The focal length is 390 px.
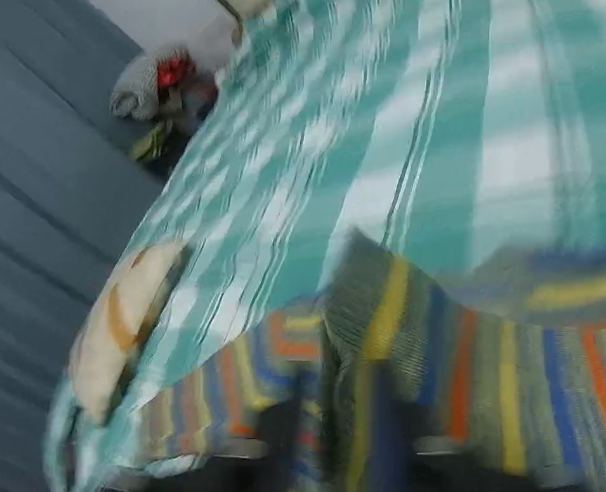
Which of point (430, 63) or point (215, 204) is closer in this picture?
point (430, 63)

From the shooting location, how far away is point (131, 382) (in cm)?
62.7

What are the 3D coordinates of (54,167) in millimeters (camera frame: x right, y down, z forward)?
(-1287, -422, 1701)

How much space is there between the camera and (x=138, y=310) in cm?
65.6

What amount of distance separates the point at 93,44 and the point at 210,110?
91.7cm

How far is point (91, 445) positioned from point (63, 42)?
88.05 inches

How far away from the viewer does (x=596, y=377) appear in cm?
16.8

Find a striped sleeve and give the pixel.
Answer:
(368,331)

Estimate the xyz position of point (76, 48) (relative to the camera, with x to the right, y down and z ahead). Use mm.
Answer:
(-1379, -1201, 1852)

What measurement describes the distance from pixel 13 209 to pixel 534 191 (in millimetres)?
2095

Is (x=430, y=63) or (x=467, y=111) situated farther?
(x=430, y=63)

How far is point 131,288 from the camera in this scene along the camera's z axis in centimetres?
68.7

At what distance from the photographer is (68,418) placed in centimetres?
78.2

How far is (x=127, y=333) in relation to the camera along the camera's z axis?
25.17 inches

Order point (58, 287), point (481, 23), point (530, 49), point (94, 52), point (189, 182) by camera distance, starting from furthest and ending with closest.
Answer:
point (94, 52) → point (58, 287) → point (189, 182) → point (481, 23) → point (530, 49)

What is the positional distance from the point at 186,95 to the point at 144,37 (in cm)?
57.9

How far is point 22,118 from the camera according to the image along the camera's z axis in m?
1.552

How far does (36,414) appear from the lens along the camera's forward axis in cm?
150.3
